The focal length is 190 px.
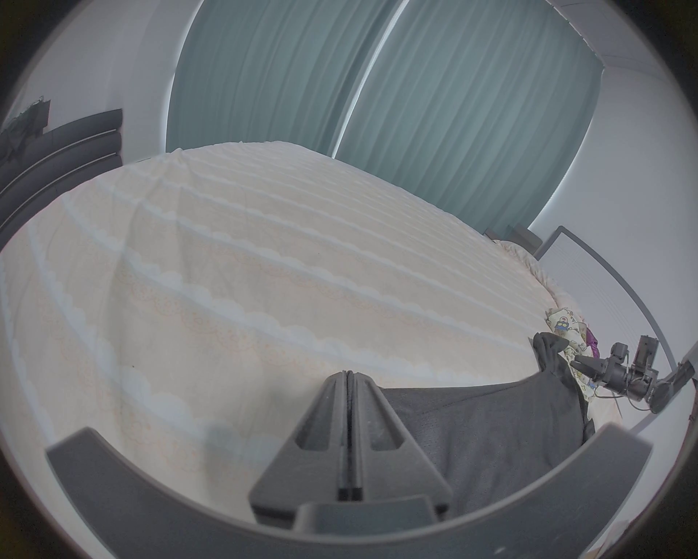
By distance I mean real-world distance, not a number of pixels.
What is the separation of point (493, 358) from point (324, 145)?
4.642 ft

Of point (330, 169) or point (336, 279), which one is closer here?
point (336, 279)

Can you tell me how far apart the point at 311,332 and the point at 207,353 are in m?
0.07

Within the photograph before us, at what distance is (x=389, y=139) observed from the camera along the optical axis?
41.71 inches

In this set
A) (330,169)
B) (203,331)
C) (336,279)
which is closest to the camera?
(203,331)

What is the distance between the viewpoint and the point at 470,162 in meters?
1.08

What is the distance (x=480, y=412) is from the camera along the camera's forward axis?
0.12 metres

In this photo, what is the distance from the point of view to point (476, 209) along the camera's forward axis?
1.30 metres

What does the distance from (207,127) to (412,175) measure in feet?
5.36

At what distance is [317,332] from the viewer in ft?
0.47

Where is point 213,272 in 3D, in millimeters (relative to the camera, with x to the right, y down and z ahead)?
(-117, -6, 144)

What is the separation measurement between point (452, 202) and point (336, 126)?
3.331ft

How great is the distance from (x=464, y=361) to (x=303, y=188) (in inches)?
16.11

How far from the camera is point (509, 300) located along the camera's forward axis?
0.39 meters

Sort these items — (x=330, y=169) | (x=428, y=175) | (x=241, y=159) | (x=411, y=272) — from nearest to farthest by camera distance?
(x=411, y=272) < (x=241, y=159) < (x=330, y=169) < (x=428, y=175)

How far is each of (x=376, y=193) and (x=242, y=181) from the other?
0.43 metres

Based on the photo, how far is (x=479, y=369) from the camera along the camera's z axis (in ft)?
0.58

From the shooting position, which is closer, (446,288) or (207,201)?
(207,201)

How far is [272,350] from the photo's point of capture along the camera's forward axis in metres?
0.12

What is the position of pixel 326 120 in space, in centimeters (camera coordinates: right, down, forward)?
(-14.1, -104.8, 101.3)

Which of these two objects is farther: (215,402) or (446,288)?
(446,288)

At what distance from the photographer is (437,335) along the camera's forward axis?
194 millimetres

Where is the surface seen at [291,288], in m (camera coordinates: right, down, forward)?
(-0.051, 0.008, 0.167)
